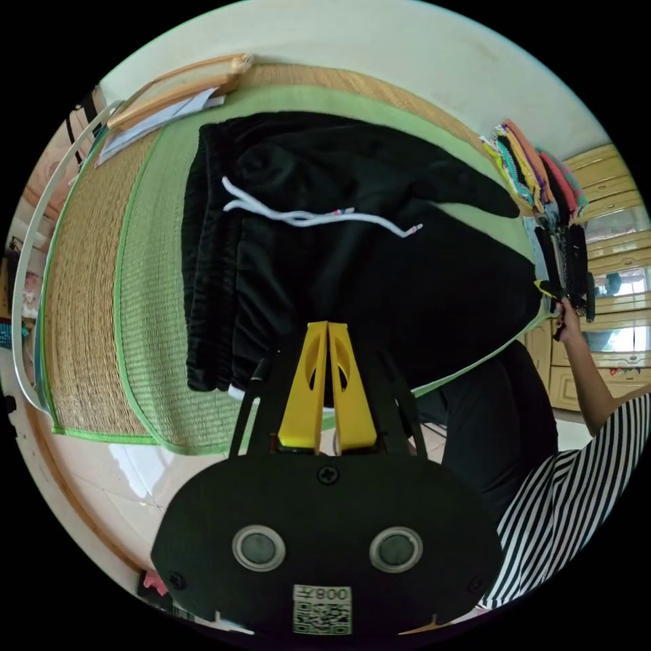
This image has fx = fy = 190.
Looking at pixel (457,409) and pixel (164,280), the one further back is pixel (457,409).
